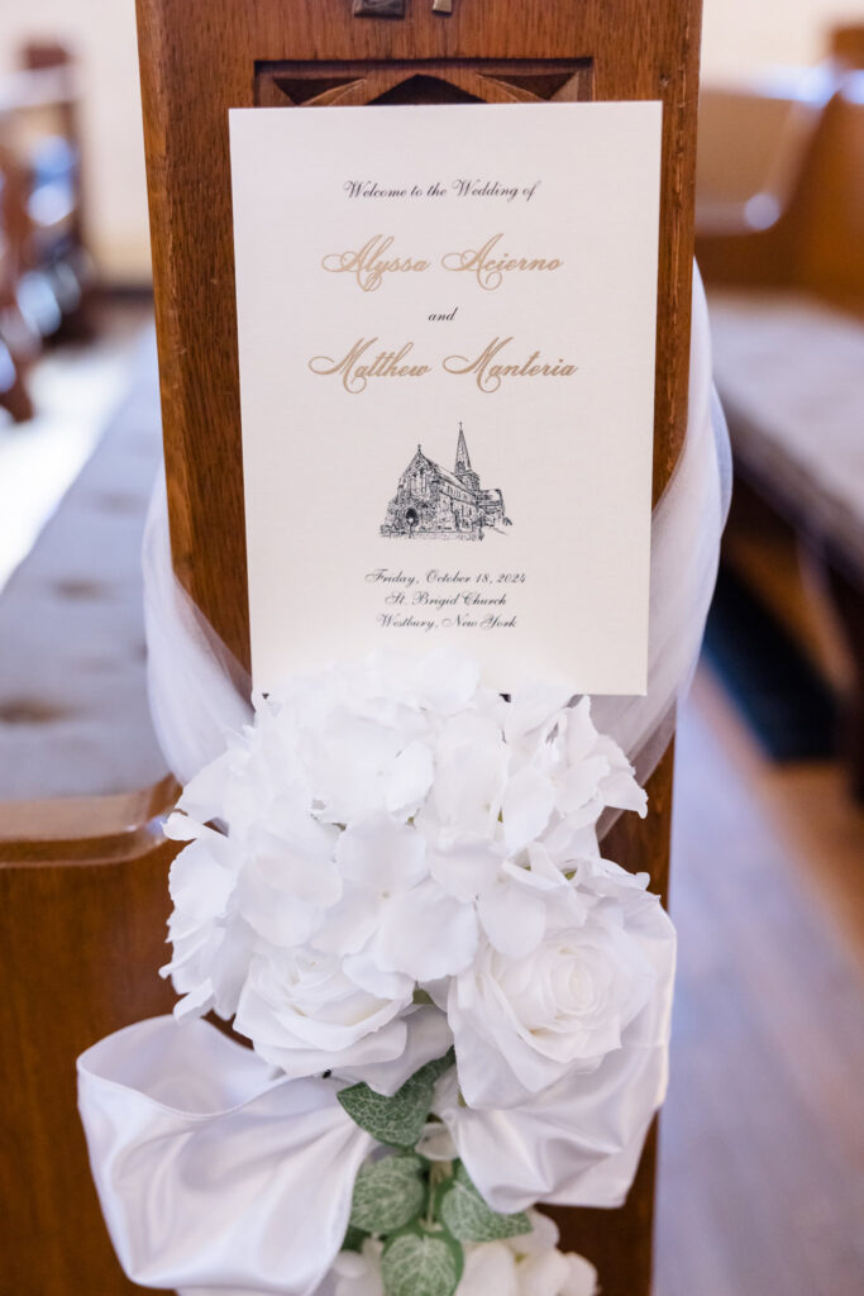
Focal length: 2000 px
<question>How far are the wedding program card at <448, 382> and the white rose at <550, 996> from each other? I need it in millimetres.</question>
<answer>Approx. 217mm.</answer>
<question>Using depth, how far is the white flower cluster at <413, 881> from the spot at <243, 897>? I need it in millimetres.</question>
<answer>Approx. 57mm.</answer>
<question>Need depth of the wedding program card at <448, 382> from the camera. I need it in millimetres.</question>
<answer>Approx. 708mm.</answer>
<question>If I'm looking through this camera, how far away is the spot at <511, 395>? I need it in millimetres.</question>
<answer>Approx. 708mm.</answer>
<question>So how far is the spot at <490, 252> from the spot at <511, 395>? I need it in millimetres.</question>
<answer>Approx. 50mm.</answer>
